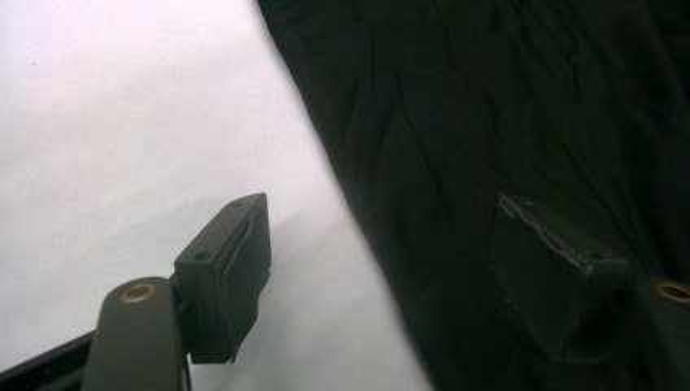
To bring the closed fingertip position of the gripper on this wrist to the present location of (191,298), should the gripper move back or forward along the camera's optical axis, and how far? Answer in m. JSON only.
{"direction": "back", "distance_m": 0.048}

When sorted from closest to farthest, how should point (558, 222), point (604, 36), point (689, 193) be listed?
point (558, 222) → point (689, 193) → point (604, 36)

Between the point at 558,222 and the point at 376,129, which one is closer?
the point at 558,222

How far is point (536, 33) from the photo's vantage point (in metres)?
0.18

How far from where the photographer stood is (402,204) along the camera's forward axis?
0.429 ft

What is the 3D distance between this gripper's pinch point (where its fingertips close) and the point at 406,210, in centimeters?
2.1

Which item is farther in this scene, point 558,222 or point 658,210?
point 658,210

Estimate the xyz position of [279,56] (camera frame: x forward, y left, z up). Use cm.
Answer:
(14.6, 2.7, 5.8)

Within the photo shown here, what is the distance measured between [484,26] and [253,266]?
0.539 ft

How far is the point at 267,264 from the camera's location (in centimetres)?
10.9

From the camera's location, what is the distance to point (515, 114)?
15.9cm

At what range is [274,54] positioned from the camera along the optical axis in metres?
0.15

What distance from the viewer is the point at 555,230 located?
76mm

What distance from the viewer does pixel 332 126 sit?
0.14 metres

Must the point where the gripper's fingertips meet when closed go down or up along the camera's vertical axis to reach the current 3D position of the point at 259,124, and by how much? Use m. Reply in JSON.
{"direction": "up", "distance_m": 0.034}

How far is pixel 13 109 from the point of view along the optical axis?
0.380 ft

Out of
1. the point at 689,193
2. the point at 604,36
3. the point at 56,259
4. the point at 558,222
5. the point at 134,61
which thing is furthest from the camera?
the point at 604,36

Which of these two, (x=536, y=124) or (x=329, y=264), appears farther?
(x=536, y=124)

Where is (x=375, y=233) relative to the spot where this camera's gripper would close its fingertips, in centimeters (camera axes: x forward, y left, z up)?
(1.1, -0.1, -0.6)

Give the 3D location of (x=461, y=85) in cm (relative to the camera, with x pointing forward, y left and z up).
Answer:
(15.9, -5.2, 5.0)

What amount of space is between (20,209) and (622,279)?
154 mm

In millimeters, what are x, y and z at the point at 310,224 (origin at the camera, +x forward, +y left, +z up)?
(121, 12, -10)

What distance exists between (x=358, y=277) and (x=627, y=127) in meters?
0.15

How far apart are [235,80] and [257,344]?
96 mm

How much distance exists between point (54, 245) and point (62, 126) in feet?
0.14

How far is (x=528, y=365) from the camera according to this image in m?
0.12

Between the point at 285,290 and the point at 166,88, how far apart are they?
0.09 m
